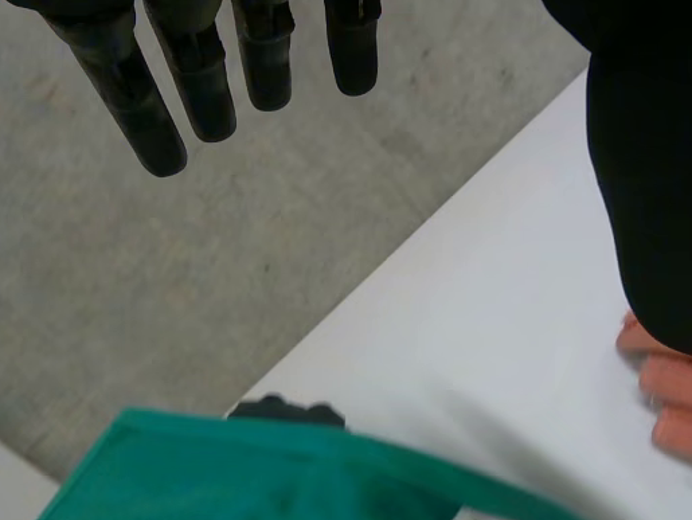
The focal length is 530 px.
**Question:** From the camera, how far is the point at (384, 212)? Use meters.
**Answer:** 0.711 m

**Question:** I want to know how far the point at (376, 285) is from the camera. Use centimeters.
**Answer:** 65.8 cm

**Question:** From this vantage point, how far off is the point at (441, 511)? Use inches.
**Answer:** 9.4 in

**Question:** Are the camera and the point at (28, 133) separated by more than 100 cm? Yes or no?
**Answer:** no

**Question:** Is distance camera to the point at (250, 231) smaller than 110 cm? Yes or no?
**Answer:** yes

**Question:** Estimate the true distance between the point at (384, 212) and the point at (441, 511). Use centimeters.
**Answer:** 50.7 cm

